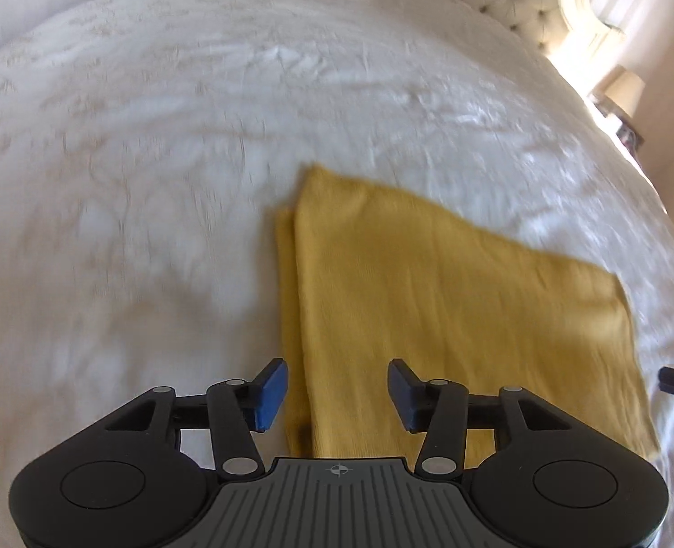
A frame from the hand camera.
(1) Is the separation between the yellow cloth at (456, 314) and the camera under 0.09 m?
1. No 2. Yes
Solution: 1.
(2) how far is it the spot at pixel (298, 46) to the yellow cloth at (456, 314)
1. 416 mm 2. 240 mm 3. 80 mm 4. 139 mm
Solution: 1.
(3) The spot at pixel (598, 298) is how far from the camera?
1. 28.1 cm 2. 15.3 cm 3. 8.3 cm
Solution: 1.
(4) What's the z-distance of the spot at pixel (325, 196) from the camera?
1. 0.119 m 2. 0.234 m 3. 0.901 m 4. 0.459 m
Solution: 2.
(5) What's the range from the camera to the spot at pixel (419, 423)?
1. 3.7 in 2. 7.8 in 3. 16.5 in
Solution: 1.
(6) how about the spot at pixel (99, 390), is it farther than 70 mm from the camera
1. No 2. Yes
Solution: 2.
